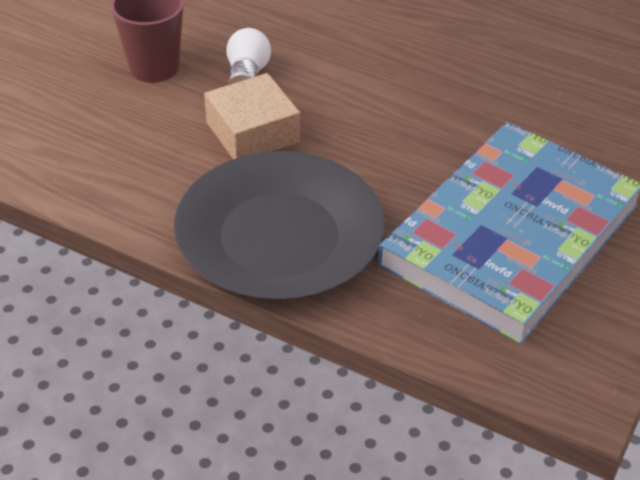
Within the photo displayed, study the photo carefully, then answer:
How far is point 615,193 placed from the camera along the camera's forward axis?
100.1cm

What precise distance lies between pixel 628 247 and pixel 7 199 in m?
0.54

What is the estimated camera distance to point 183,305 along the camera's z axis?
6.270ft

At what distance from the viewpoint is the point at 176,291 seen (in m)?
0.98

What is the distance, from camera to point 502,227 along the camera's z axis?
3.182ft

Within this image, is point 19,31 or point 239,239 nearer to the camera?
point 239,239

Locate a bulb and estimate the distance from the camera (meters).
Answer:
(247, 54), 1.117 meters

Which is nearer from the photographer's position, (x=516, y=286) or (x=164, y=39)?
(x=516, y=286)

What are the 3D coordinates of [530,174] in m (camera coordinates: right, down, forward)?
(0.185, -0.057, 1.017)

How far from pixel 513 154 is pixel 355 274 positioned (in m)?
0.20

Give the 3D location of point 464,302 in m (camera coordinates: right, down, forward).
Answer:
(0.116, 0.050, 0.931)

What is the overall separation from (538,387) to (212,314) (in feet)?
3.51

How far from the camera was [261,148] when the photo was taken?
1061 millimetres

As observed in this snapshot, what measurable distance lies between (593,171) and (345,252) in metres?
0.24

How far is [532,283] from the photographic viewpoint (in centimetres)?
92.6

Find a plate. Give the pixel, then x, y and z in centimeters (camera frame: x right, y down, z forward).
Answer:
(279,224), at (-3.5, -1.3, 99.8)

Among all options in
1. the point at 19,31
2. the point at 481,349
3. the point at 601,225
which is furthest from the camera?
the point at 19,31

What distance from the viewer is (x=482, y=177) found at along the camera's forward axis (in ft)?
3.32

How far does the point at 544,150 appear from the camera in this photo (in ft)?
3.41
